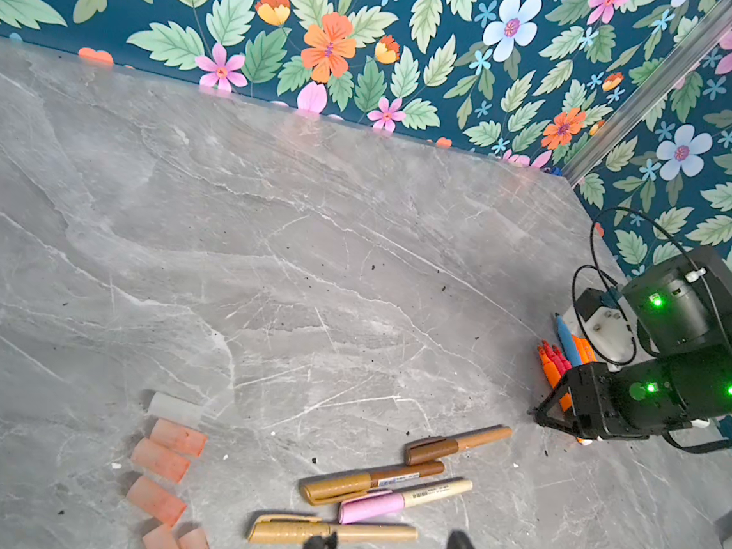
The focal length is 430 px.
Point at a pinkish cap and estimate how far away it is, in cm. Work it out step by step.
Pixel: (387, 502)
Edge pixels: (339, 513), (404, 498)
Size in pixels = √((404 − 339)² + (513 − 498)²) = 67 px
Real size ≈ 5.6 cm
Depth = focal length × real size / size in pixels = 430 × 5.6 / 67 = 35.9 cm
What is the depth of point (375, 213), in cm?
54.9
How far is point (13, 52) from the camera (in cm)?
41.8
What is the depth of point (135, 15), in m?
0.460
